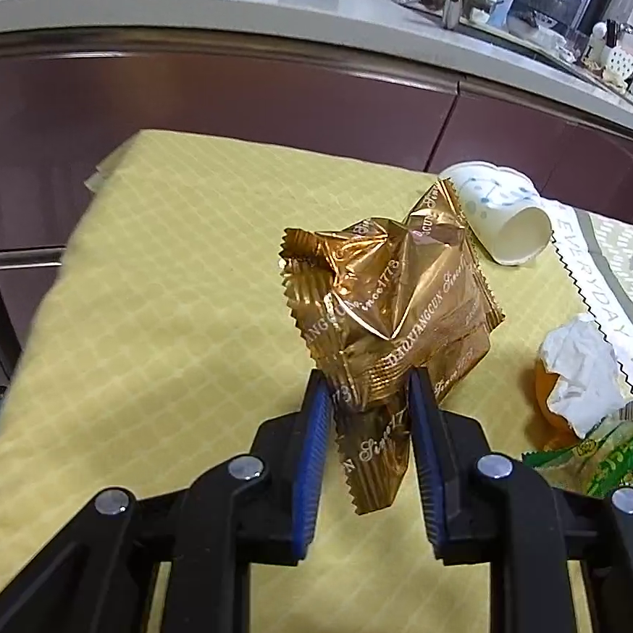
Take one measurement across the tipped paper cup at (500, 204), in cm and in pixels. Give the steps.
True span ≈ 9.1 cm
Edges: (475, 161), (533, 258)
Apparent span = √((533 − 475)² + (258 − 161)²) = 113 px
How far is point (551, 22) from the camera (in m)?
1.28
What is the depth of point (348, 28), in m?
0.51
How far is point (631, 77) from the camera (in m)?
1.53
